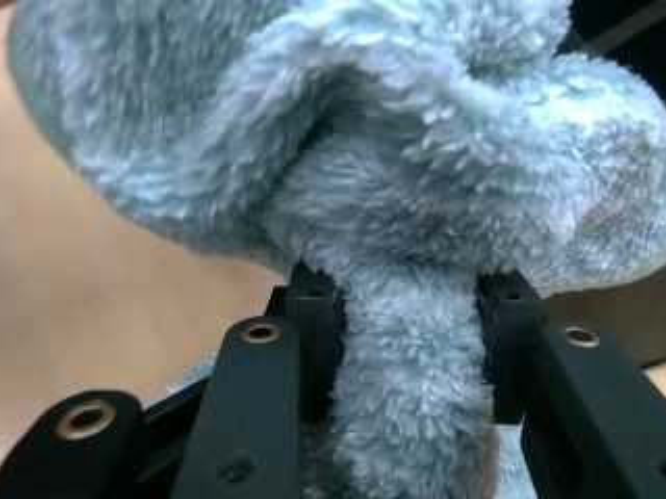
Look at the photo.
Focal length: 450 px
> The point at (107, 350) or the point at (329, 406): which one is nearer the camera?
That's the point at (329, 406).
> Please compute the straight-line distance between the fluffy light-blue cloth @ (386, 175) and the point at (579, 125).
Roughly 3.4 centimetres in a straight line.
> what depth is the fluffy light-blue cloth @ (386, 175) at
The fluffy light-blue cloth @ (386, 175) sits about 7.6 centimetres away.
